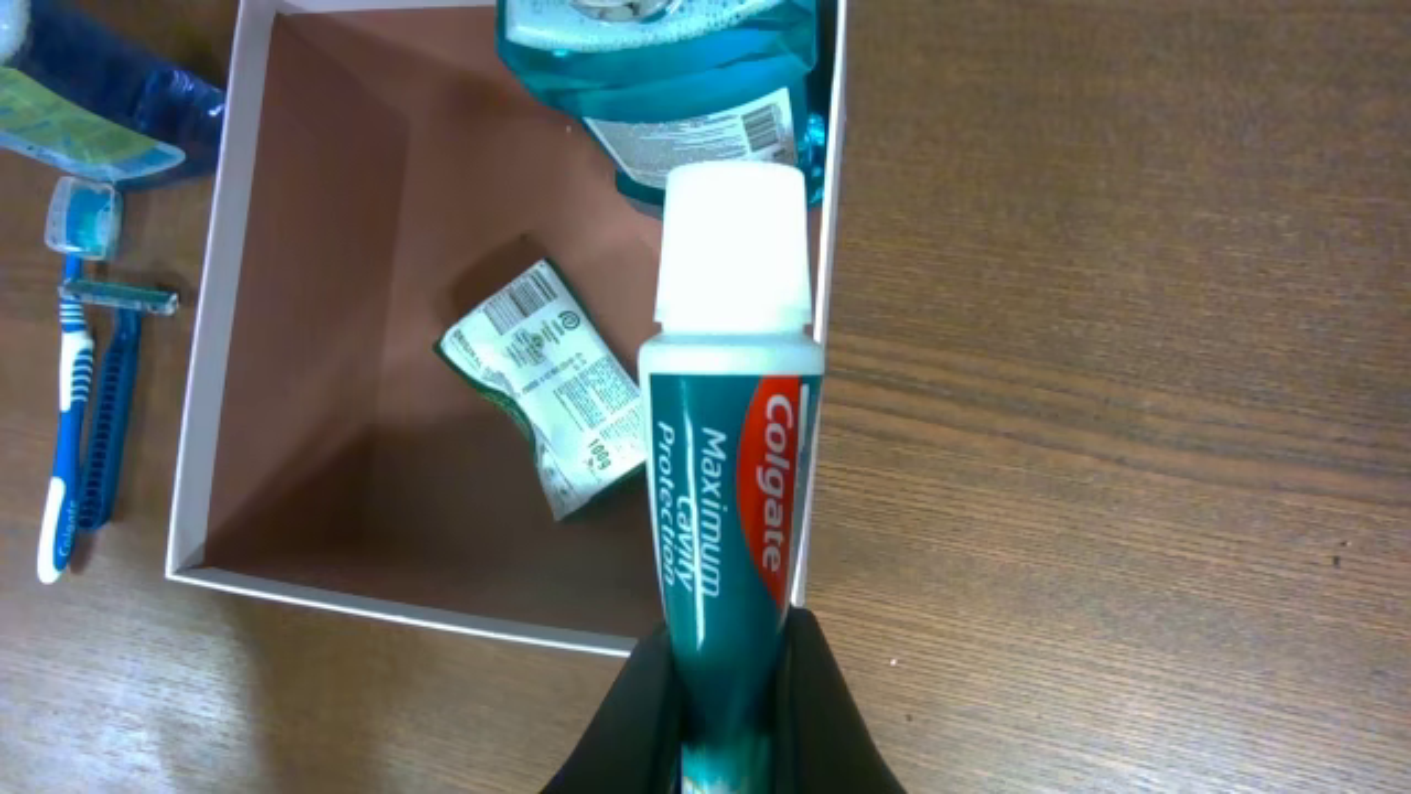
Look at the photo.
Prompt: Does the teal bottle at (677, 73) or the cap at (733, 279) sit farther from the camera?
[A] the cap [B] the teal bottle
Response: [B] the teal bottle

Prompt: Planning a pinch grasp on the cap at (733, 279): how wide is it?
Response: 1.5 cm

